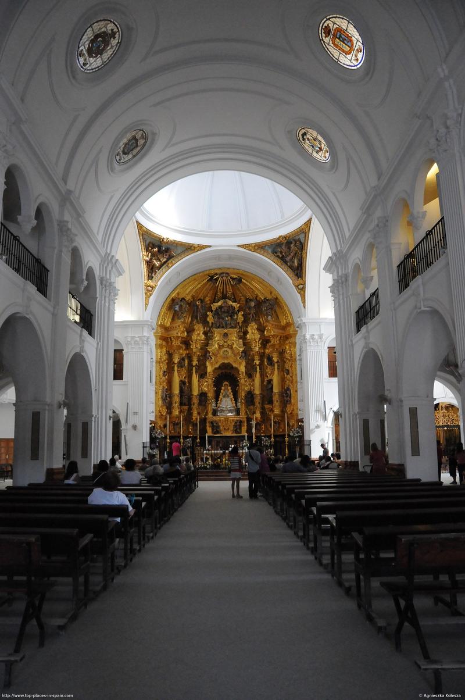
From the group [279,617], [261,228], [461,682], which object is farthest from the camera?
[261,228]

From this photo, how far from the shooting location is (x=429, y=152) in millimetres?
10562

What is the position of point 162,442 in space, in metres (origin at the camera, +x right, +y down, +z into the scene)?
(-3.55, 4.70, 27.95)

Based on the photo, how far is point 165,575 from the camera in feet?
19.8

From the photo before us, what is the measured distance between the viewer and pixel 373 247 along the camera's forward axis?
49.2 feet

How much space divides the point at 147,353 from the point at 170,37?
16.5 meters

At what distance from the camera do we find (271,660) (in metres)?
3.68

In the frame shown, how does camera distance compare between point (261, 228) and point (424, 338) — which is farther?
point (261, 228)

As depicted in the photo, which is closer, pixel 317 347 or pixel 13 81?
pixel 13 81

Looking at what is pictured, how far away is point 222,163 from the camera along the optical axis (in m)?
18.1

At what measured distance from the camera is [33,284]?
12.0 metres

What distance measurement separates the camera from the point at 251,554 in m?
7.16

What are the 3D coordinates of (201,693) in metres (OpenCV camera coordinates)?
(-0.18, 2.00, 3.21)

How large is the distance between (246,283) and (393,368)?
60.3 ft

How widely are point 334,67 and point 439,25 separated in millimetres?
3474

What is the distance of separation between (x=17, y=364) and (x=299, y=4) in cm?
967

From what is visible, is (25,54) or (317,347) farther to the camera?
(317,347)

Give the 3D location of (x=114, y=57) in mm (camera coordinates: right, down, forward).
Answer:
(-2568, -6384, 12031)

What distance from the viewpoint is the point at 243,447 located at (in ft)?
92.0

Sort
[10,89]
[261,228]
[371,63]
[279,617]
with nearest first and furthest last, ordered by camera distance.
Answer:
[279,617], [10,89], [371,63], [261,228]

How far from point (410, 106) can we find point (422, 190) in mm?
1676

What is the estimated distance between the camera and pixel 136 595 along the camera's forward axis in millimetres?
5262

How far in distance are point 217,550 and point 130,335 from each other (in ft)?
65.8
